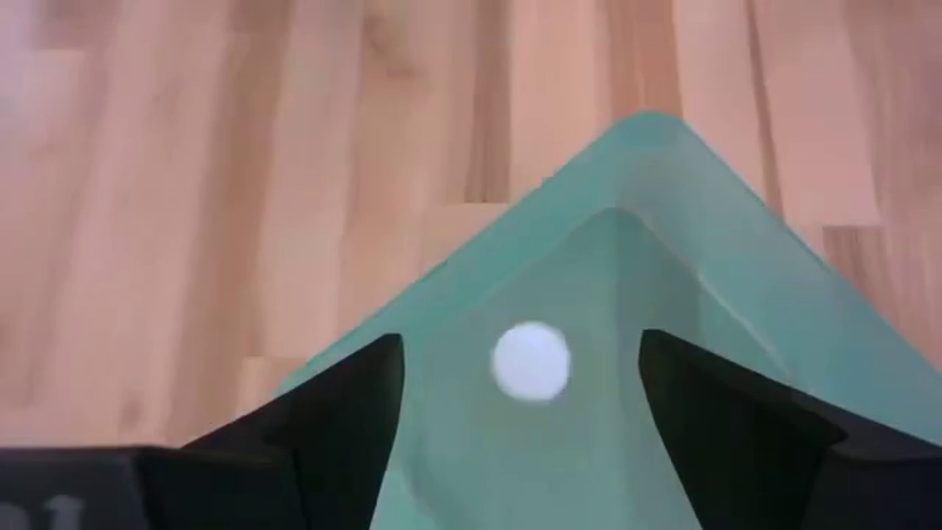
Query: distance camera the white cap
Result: 9.1 inches
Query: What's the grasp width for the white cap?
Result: 1.5 inches
